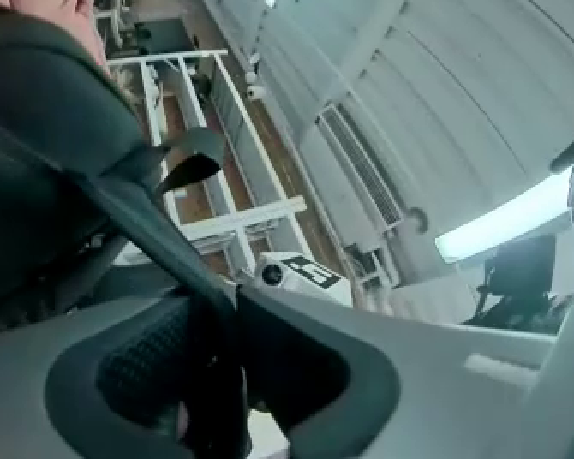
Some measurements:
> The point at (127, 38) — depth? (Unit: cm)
Approximately 247.7 centimeters.
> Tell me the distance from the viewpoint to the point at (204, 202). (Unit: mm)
2516 millimeters or so.
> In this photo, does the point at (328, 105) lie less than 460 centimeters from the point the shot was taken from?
Yes.
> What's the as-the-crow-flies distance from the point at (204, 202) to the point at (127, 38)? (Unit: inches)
~107.0 inches
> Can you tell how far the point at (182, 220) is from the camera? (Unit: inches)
It's about 94.3 inches away.
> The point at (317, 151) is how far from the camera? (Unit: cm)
Estimated at 271.7 centimeters.
